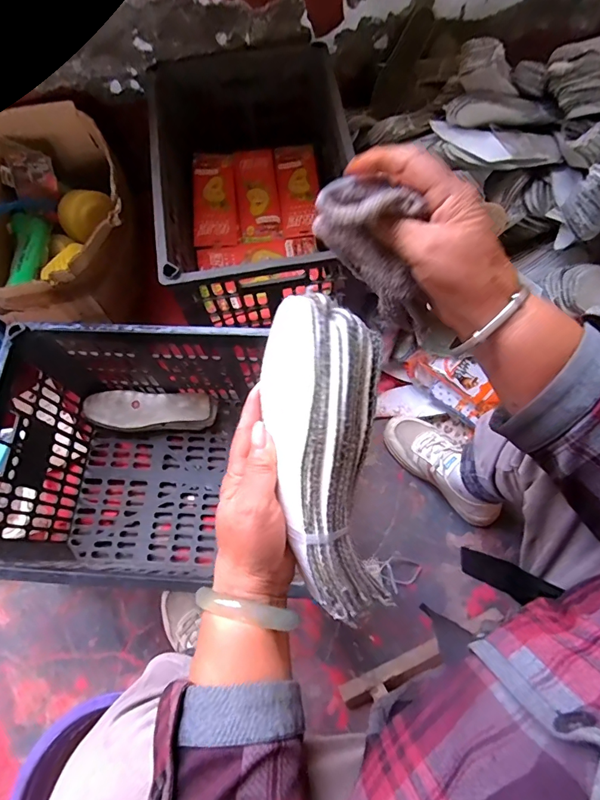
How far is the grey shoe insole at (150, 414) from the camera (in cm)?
82.1
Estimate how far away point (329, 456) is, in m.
0.266
